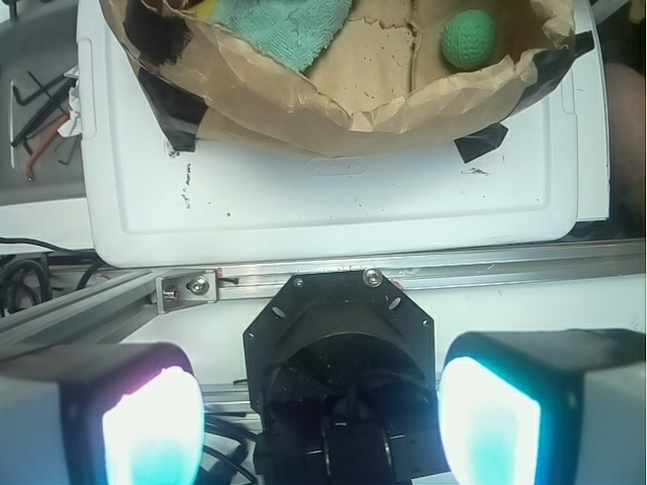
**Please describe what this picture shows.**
The picture shows an open brown paper bag holding a teal cloth and a green textured ball on a white plastic surface, with metal rails, a black mount and two brightly glowing gripper parts in the foreground.

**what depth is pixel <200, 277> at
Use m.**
Roughly 0.275 m.

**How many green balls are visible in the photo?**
There is one green ball visible.

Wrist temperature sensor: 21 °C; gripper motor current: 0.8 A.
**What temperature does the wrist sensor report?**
The wrist sensor reports a temperature of 21 °C.

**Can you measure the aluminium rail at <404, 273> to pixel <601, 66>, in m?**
Roughly 0.259 m.

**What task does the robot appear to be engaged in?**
The robot appears to be placing items into, or picking them from, an open paper bag.

